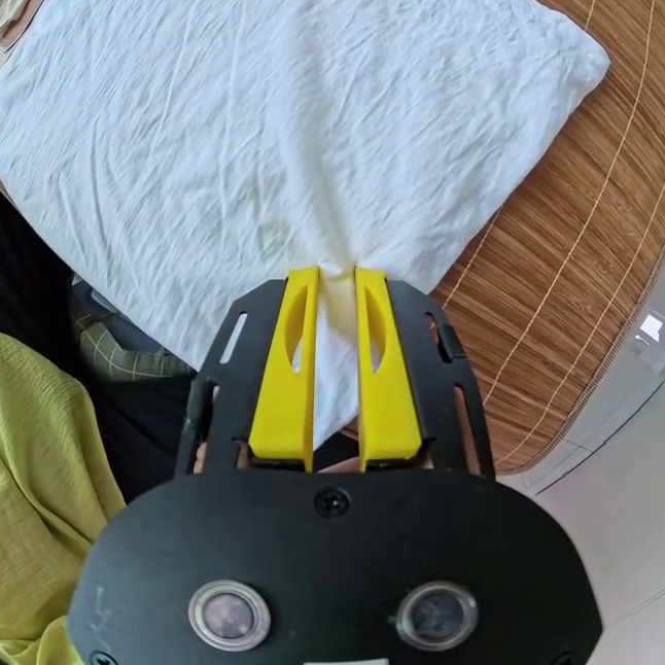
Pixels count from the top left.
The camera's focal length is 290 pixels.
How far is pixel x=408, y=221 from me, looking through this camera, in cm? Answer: 18.0cm
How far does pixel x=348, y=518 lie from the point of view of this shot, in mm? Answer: 49mm
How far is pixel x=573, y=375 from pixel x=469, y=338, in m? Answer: 0.137m
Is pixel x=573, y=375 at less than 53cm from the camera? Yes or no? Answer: yes
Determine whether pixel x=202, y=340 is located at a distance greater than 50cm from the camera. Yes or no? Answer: no
